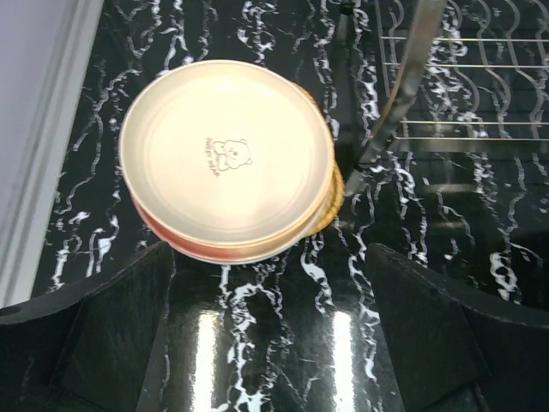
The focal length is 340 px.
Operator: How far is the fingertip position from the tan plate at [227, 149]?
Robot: 0.209 m
